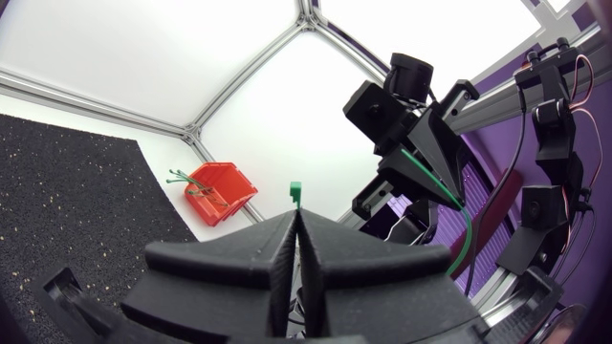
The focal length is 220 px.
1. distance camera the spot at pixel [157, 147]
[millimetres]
I'd say 618 mm.
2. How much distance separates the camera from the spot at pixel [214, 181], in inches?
That's 28.1 in.
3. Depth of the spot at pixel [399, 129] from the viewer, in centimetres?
Looks like 17.5 cm.
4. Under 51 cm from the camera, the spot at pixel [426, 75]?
Yes.
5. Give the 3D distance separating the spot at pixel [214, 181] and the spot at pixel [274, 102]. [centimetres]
My estimate is 39.0 cm.
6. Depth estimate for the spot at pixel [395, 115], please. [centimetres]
It's roughly 18.5 cm from the lens.
